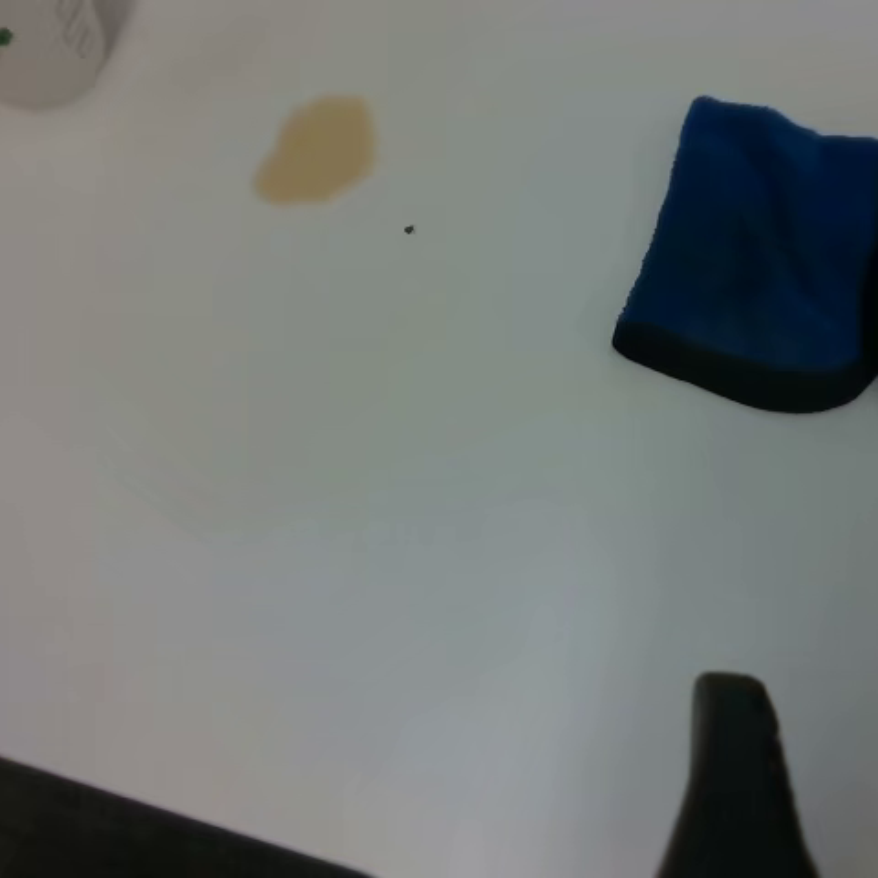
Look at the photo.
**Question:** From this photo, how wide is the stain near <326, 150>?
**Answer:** That'd be about 44 mm.

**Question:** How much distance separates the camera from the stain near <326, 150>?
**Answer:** It's 485 mm away.

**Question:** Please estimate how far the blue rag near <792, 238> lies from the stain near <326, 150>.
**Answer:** About 203 mm, straight-line.

